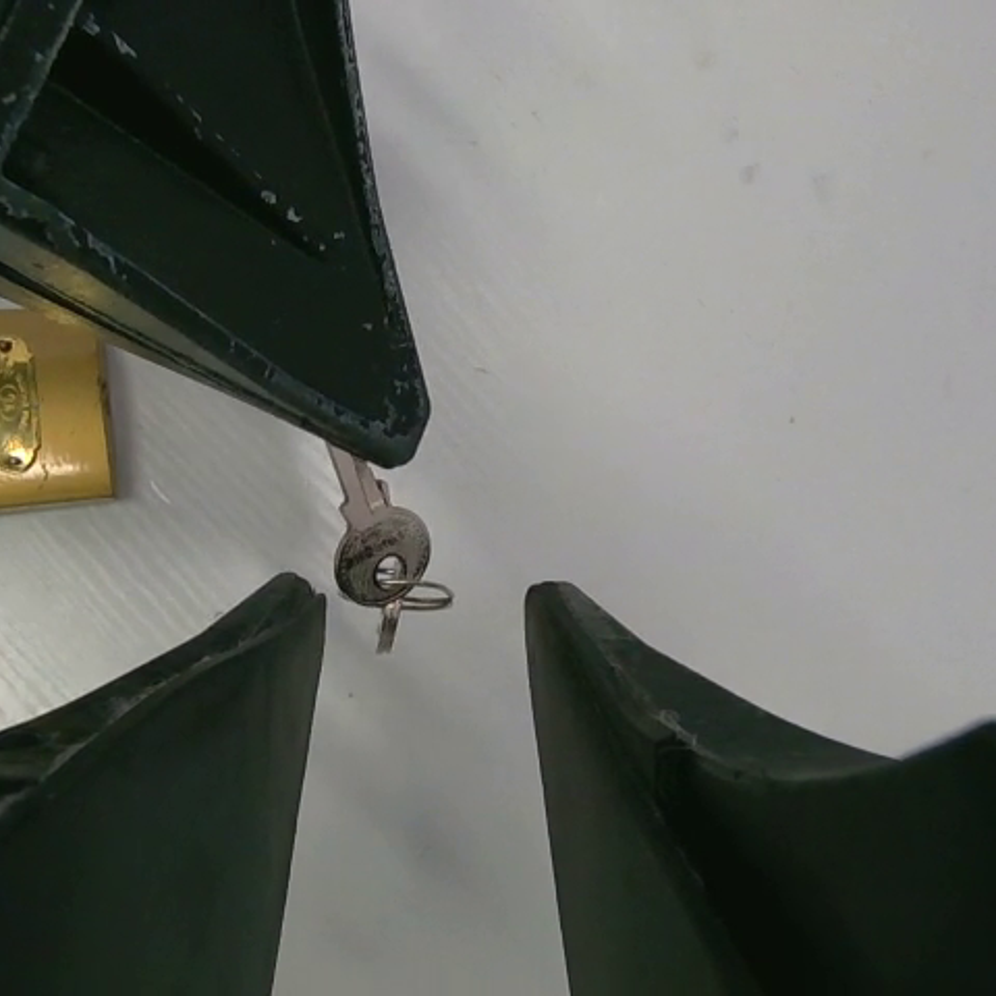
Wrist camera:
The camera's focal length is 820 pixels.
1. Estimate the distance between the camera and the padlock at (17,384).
Approximately 0.223m
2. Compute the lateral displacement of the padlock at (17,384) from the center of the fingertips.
0.113m left
